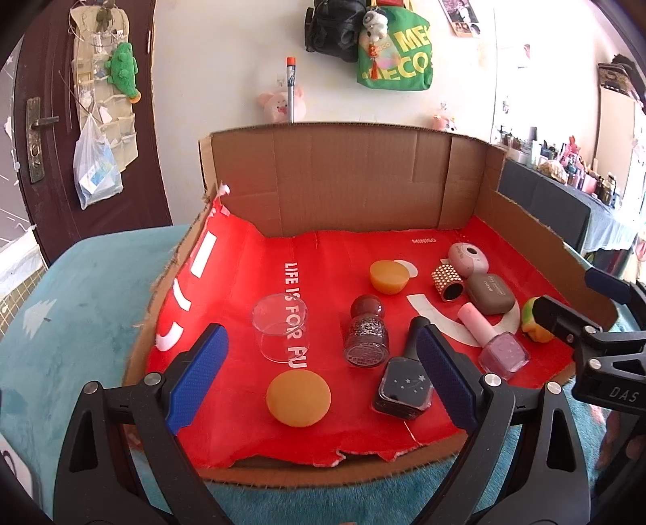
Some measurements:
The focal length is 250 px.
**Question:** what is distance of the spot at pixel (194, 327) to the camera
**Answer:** 15.4 centimetres

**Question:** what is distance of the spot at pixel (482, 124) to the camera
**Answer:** 96.5 centimetres

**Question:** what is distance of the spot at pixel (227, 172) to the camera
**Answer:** 24.9 centimetres

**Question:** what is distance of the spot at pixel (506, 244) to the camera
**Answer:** 25.4 centimetres

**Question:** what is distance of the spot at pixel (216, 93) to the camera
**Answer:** 87.2 centimetres

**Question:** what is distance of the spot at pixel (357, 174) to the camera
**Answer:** 27.0 centimetres

